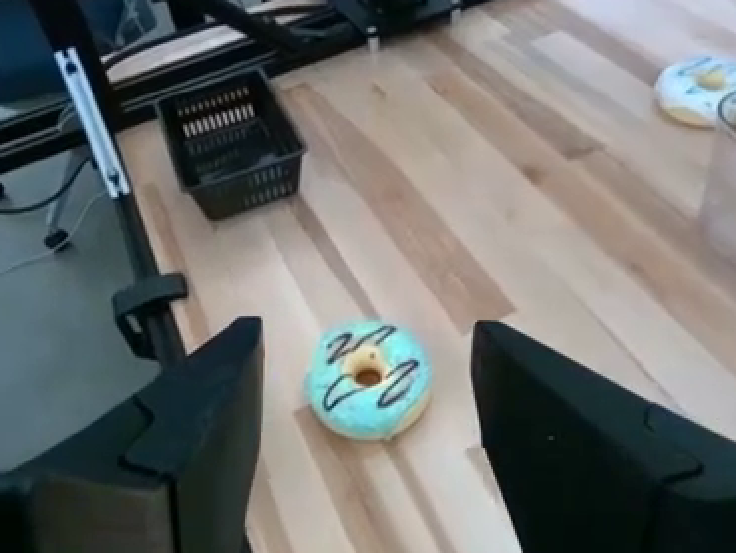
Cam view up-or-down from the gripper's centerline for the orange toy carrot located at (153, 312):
can't see any orange toy carrot
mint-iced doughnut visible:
yes
